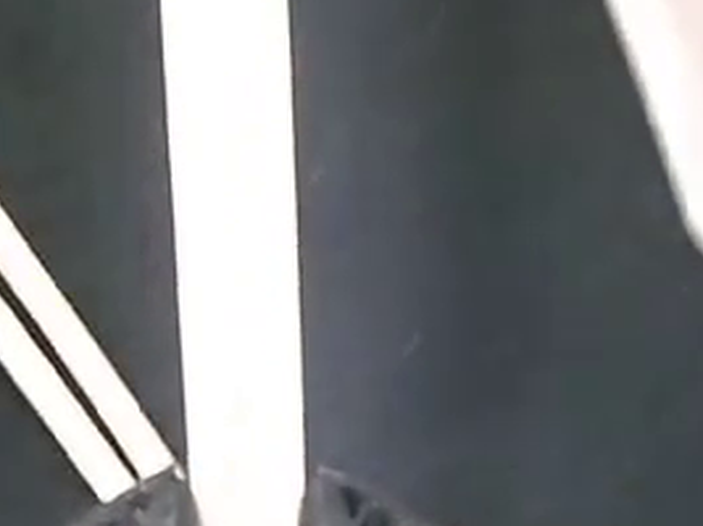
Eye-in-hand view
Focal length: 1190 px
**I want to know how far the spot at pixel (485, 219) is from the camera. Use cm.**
I'd estimate 21.1 centimeters.

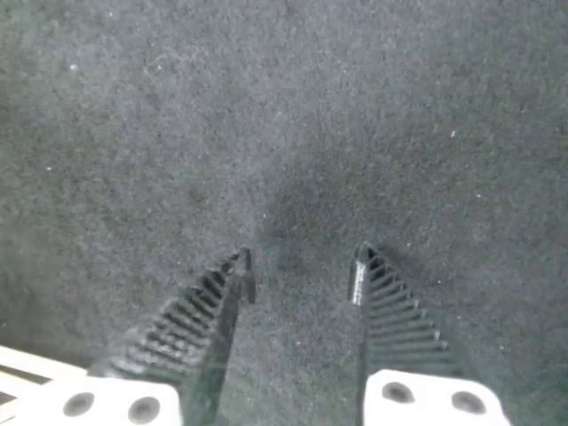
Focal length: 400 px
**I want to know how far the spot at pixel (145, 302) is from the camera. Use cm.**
I'd estimate 14.4 centimeters.

